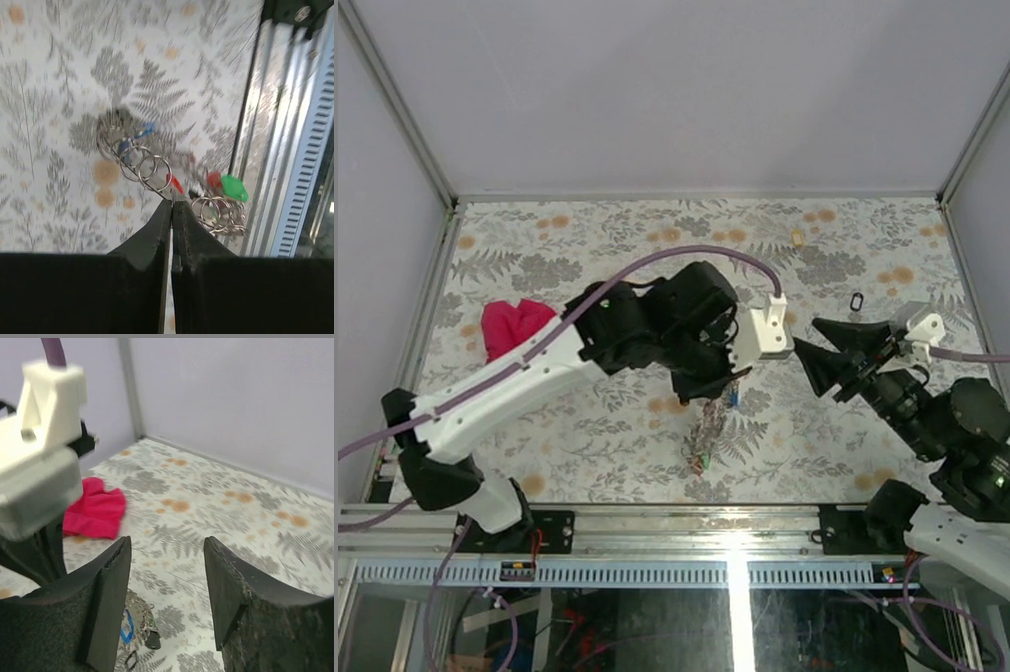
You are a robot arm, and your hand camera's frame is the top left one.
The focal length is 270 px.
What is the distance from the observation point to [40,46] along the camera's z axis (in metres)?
0.37

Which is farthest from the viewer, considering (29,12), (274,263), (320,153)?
(320,153)

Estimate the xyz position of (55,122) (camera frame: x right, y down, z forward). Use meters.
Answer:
(-0.159, -0.064, 0.393)

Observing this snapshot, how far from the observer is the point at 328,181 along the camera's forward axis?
15.77 inches

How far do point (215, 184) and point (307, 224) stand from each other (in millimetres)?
165

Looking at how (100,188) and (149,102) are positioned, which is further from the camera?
(100,188)

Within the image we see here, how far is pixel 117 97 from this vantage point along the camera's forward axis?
1.255 feet

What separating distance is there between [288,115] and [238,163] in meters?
0.10

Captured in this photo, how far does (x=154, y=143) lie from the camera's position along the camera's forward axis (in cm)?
39.6

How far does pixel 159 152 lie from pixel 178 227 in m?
0.30

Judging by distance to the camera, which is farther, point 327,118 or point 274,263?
point 327,118

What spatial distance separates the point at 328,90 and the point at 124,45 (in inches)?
11.49

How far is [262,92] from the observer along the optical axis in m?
0.38

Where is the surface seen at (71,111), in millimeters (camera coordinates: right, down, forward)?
(-135, -79, 389)

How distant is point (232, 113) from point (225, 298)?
0.38 metres

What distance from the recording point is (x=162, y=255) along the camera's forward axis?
0.07 metres

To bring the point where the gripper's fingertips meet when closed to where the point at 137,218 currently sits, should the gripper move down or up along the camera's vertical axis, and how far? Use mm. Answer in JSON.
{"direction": "down", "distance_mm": 59}

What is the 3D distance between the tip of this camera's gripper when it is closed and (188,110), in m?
0.26

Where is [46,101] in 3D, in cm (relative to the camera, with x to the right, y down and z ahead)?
(-17.0, -9.1, 38.7)

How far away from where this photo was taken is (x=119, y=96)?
382 mm

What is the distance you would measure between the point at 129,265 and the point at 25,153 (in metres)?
0.42

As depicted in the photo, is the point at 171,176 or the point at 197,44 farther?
the point at 171,176

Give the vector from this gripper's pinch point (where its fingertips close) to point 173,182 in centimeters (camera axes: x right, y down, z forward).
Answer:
(0.8, 0.3, 25.7)

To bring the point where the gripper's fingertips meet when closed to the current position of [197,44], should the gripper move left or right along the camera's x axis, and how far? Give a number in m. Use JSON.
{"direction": "right", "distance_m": 0.040}

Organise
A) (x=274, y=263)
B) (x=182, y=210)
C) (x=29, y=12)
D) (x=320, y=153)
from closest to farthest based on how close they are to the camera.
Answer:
(x=274, y=263) → (x=182, y=210) → (x=29, y=12) → (x=320, y=153)

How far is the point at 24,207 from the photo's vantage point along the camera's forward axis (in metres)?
0.42

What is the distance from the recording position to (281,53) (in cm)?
36.4
